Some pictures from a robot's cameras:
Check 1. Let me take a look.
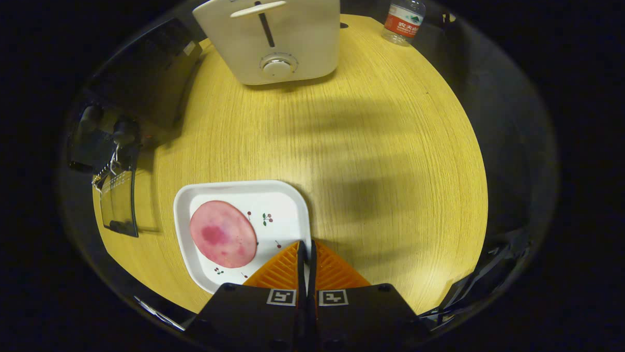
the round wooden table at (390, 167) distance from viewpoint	15.1 centimeters
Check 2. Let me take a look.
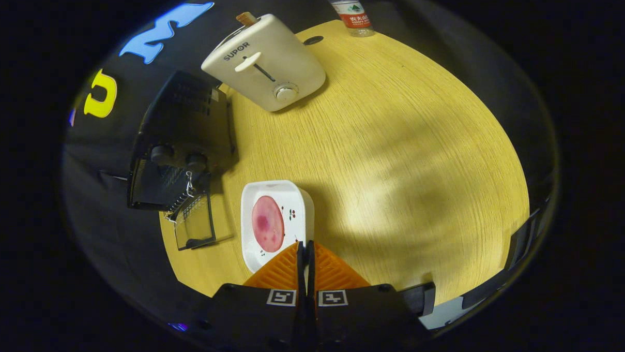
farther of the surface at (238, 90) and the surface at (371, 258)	the surface at (238, 90)
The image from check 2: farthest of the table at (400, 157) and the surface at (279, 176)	the surface at (279, 176)
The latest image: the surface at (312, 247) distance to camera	12.7 centimeters
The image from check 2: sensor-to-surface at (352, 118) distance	20.9 centimeters
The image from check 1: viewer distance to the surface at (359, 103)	16.3 centimeters
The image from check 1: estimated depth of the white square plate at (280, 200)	14.8 centimeters
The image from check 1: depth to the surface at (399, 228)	14.2 centimeters
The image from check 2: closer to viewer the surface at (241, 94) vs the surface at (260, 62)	the surface at (260, 62)
